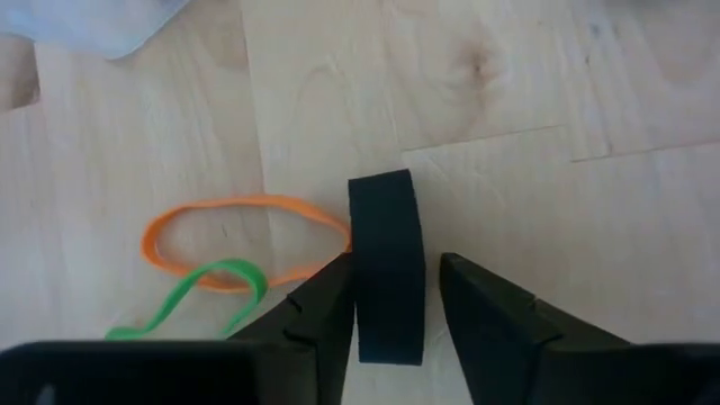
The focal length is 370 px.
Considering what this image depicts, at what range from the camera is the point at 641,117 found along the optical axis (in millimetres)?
93

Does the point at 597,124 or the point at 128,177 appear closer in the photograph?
the point at 597,124

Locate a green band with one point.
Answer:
(185, 298)

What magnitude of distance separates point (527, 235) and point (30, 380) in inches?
4.01

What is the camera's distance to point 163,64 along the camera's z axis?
0.127m

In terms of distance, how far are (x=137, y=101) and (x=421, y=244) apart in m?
0.111

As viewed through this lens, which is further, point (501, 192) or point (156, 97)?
point (156, 97)

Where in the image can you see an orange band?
(243, 239)

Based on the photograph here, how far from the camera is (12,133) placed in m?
0.143

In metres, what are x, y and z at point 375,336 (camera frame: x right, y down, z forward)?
(0.004, 0.037, 0.101)

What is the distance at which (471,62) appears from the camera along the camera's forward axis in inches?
4.05

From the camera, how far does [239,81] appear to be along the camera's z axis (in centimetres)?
12.0

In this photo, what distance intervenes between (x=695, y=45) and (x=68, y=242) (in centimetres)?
20.8

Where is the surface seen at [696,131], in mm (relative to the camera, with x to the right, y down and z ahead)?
(83, -18, 90)

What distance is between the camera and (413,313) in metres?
0.098

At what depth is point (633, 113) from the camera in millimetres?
93

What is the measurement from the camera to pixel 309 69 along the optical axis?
115 mm

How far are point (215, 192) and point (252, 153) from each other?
0.019 m

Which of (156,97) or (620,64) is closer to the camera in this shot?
(620,64)
